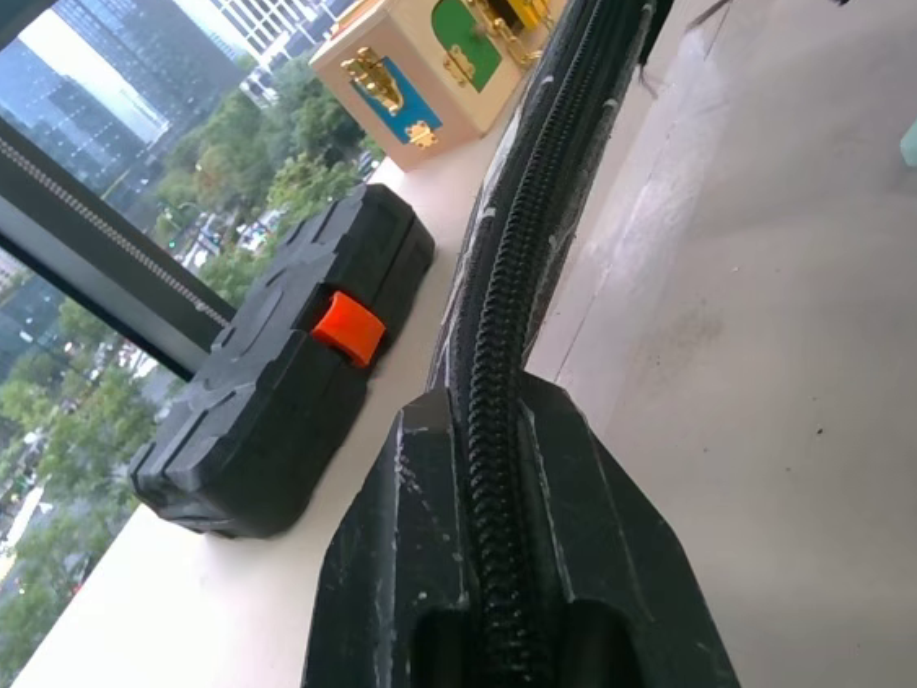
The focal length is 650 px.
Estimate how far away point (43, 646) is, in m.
0.430
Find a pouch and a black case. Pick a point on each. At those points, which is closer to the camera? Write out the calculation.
Pouch: at (507, 387), depth ≈ 7.6 cm
Black case: at (279, 387), depth ≈ 29.5 cm
Compare the depths: 7.6 < 29.5
Closer: pouch
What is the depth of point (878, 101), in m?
0.221
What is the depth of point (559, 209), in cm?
9.4
